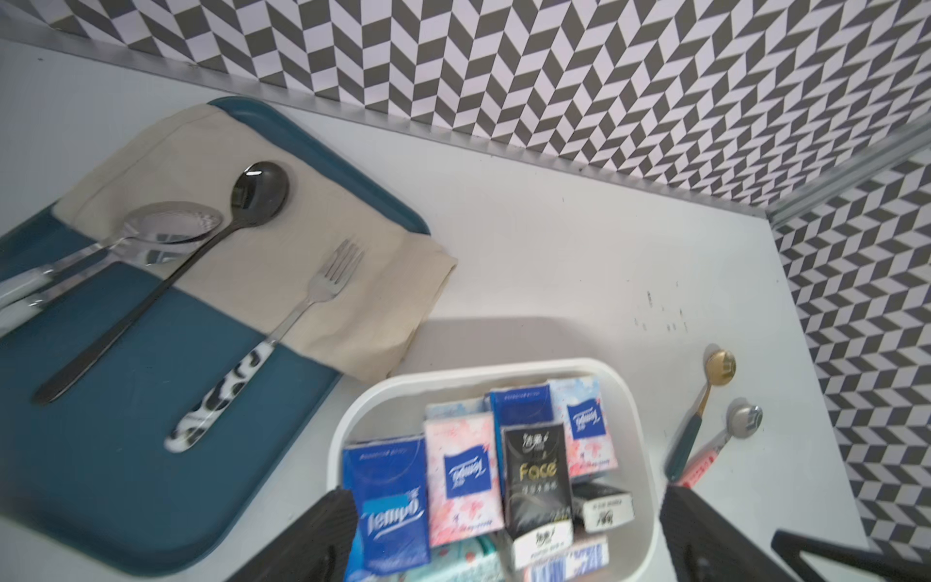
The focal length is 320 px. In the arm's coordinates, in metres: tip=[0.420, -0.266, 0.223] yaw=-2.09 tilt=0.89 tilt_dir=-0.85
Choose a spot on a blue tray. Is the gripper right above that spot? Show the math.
Blue tray: at (125, 453)
Where the gripper would land: (409, 461)
Offset right in the image ≈ -0.176 m
Offset up in the image ≈ 0.006 m
Image right, in the arm's axes = (cos(yaw), sin(yaw)) = (cos(-2.09), sin(-2.09)) = (-0.496, -0.868)
Image up, in the arm's axes = (-sin(yaw), cos(yaw)) = (0.868, -0.496)
Move = offset right · image right + offset up · image up = -0.176 · (-0.496, -0.868) + 0.006 · (0.868, -0.496) = (0.093, 0.150) m
Target = tip + move = (0.420, -0.266) + (0.093, 0.150) = (0.513, -0.116) m
Distance to move = √(0.093² + 0.150²) = 0.176 m
Lined up (within 0.02 m)? 0.176 ≥ 0.02, so no
